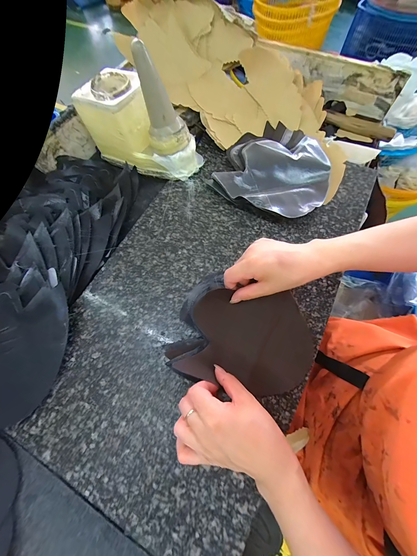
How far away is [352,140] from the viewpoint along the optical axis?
48.7 centimetres

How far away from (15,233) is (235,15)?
540mm

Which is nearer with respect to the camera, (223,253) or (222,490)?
(222,490)

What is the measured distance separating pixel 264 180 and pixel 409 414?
13.88 inches

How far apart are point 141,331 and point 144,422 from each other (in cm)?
11.5

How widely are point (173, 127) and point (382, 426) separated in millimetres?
502

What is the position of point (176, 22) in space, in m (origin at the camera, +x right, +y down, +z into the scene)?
(-0.061, -0.477, 0.438)

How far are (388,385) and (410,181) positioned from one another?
3.260 ft

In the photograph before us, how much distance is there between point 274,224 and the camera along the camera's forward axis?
0.403 meters

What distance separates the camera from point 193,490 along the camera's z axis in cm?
27.0

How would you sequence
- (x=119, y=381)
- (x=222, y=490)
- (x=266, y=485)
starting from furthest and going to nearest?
(x=119, y=381) → (x=222, y=490) → (x=266, y=485)

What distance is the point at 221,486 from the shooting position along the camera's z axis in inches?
10.63

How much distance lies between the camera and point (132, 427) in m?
0.295

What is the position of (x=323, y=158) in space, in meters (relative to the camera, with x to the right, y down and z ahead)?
(0.199, -0.207, 0.405)

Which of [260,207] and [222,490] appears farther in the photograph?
[260,207]

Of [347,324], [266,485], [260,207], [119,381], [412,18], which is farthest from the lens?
[412,18]

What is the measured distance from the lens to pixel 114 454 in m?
0.285

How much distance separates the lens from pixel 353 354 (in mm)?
379

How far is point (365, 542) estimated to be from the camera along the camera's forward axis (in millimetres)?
309

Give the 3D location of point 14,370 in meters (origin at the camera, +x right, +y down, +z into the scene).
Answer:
(-0.255, 0.121, 0.308)

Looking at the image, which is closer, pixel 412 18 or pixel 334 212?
pixel 334 212

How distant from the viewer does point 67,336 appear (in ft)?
1.089

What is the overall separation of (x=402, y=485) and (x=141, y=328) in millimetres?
307
